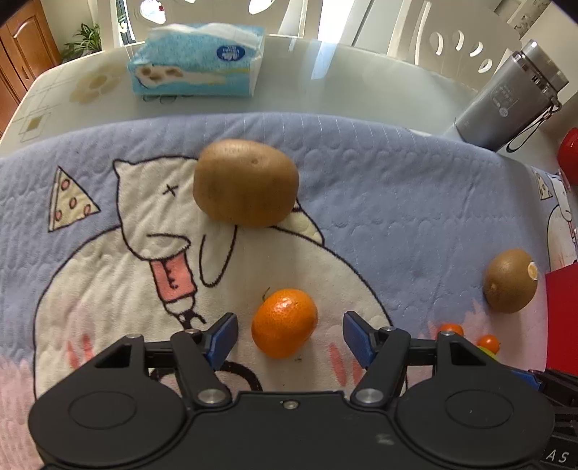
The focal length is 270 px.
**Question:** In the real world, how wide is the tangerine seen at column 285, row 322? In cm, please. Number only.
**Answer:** 3.3

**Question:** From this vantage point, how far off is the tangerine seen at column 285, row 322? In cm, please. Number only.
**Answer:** 13.6

